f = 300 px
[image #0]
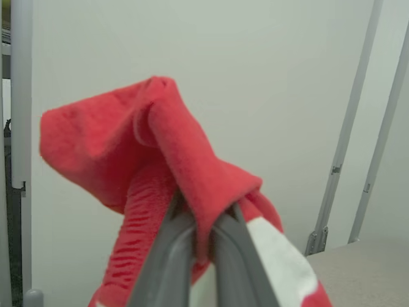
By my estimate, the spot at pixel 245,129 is 830 millimetres from the camera.
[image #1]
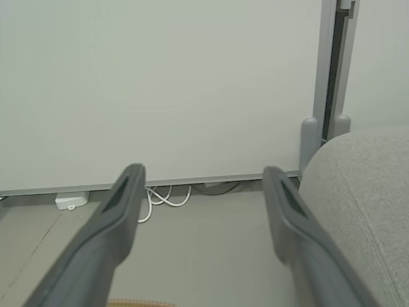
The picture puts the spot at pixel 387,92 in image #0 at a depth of 1008 millimetres.
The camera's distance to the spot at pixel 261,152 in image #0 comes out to 891 millimetres.
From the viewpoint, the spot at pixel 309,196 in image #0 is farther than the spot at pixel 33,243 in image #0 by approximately 454 millimetres.
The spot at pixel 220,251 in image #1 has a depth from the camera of 727 millimetres.
